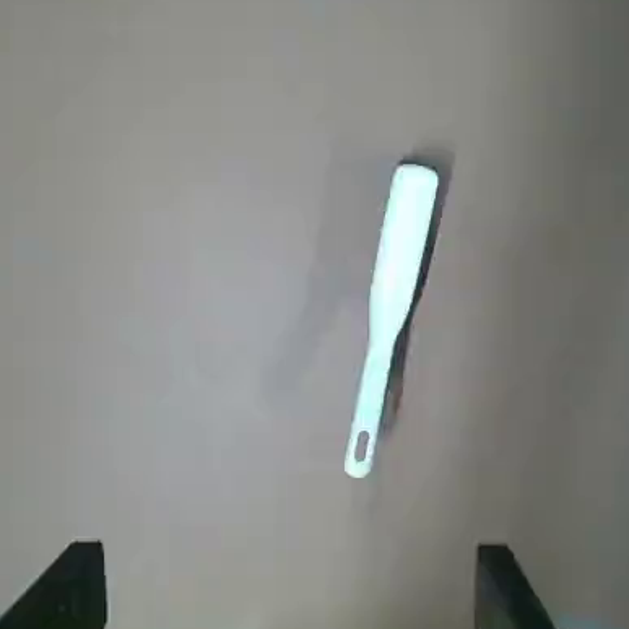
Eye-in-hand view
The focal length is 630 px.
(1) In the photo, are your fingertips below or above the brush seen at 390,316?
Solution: below
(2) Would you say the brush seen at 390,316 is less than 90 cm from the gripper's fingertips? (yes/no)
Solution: yes
